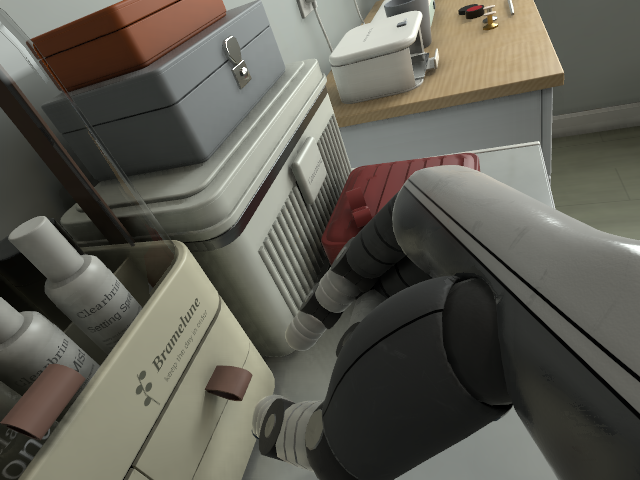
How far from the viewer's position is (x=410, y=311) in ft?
0.348

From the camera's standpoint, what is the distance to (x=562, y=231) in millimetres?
94

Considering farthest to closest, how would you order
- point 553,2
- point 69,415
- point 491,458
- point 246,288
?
1. point 553,2
2. point 246,288
3. point 491,458
4. point 69,415

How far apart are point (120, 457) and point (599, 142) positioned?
1979 millimetres

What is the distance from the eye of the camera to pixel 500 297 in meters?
0.094

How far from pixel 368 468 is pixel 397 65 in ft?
2.314

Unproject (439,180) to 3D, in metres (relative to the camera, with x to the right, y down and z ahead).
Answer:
(0.042, -0.021, 0.145)

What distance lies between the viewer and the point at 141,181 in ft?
1.049

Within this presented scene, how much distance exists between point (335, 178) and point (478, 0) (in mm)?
886

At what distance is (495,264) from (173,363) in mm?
196

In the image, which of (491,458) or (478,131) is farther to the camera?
(478,131)

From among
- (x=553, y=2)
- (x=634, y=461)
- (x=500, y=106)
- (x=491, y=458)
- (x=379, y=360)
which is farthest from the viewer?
(x=553, y=2)

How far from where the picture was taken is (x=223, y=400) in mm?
273

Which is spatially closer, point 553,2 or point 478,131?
point 478,131

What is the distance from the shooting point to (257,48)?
0.381 m

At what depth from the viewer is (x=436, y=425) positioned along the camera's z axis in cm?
10.3

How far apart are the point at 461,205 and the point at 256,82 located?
0.302 meters

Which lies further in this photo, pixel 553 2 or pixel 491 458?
pixel 553 2

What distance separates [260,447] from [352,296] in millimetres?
87

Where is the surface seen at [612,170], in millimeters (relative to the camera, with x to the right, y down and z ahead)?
(1080, -257, 1517)

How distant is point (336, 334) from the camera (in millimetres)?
366

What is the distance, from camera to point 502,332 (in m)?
0.089

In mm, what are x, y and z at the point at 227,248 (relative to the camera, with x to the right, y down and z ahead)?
(-65, 6, 289)
